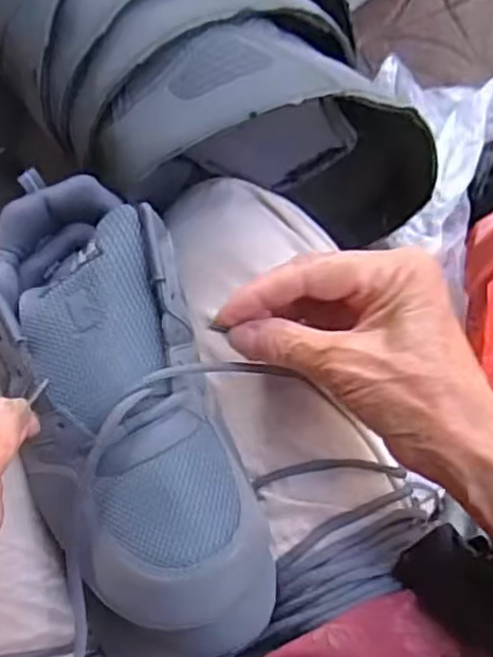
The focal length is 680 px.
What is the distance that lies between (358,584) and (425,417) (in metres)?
0.111

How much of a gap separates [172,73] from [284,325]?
0.498ft

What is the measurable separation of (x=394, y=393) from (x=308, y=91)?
171 millimetres

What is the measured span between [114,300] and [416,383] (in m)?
0.145

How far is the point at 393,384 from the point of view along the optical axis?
0.297 m

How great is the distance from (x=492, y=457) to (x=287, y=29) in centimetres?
25.9

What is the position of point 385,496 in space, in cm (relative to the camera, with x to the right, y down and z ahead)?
(7.5, 9.6, 38.6)

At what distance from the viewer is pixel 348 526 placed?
36.1 cm

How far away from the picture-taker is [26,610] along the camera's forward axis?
32.8 centimetres

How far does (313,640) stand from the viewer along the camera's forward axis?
1.065 feet

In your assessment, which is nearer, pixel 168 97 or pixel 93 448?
pixel 93 448

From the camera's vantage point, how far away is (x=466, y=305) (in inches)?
30.39

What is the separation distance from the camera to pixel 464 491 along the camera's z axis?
30.1 cm

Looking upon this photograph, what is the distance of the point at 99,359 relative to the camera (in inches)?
12.82

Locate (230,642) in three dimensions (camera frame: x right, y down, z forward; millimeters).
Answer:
(-8, 157, 322)

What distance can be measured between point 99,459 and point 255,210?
192 mm

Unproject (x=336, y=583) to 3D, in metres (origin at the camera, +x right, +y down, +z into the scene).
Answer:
(0.046, 0.134, 0.349)

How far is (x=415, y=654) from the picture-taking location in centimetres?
33.5

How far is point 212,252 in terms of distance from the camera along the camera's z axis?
1.342ft
